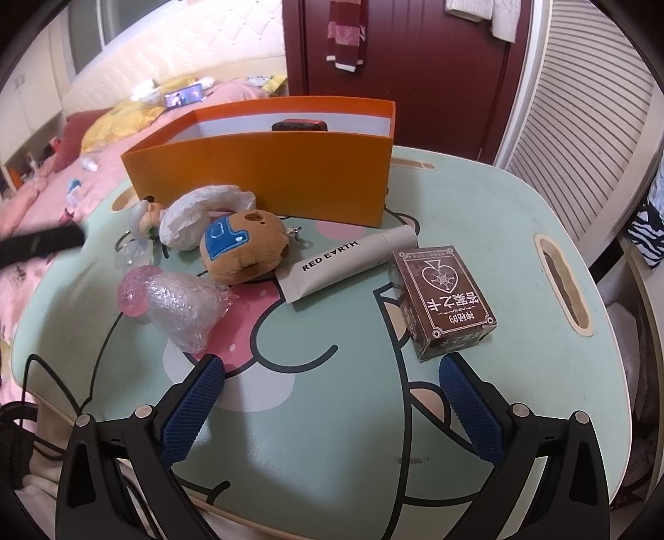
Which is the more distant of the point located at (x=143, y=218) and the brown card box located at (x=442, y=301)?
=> Farther: the point located at (x=143, y=218)
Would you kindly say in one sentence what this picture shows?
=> It shows a robotic or hand-held gripper in front of a small table with assorted items on it, in what looks like a bedroom.
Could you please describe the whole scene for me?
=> A pale green table with a cartoon design holds an open orange box, a tube, a small dark brown box, a brown plush item and some wrapped or crumpled items. Two gripper fingers with blue pads reach in from the bottom of the view. Behind the table are a bed with pink bedding and a dark red door or panel.
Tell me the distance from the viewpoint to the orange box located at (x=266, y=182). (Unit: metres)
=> Around 0.162 m.
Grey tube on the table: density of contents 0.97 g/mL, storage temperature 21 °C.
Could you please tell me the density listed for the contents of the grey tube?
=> The listed density of the tube's contents is 0.97 g/mL.
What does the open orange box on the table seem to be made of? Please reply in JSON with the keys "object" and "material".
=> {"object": "open orange box", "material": "cardboard"}
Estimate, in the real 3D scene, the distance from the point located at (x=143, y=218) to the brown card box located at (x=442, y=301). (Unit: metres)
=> approx 0.208 m
